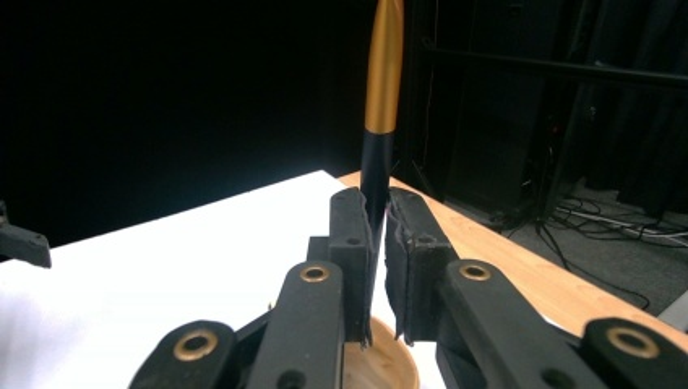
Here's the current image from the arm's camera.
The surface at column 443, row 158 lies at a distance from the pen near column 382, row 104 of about 161.9 cm.
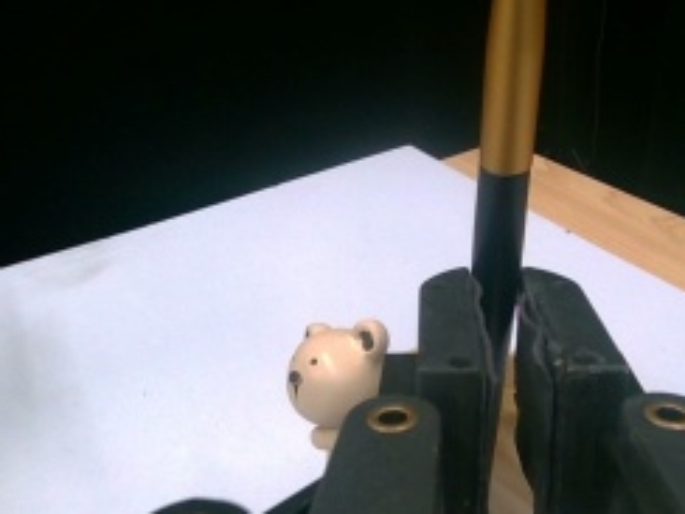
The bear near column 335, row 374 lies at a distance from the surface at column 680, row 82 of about 150.3 cm.
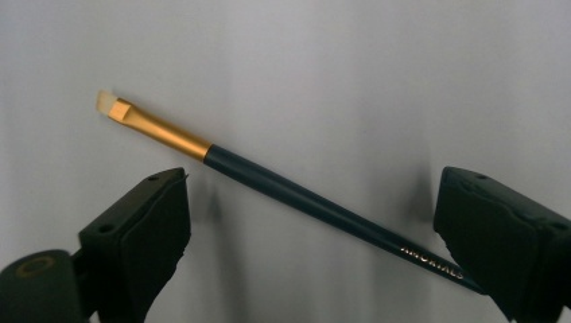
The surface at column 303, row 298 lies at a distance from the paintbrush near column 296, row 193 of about 3.9 cm.
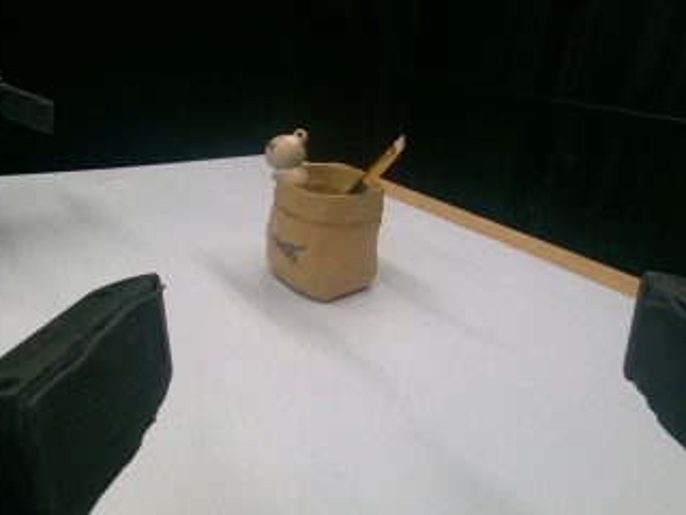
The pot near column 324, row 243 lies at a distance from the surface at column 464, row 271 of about 14.1 cm.
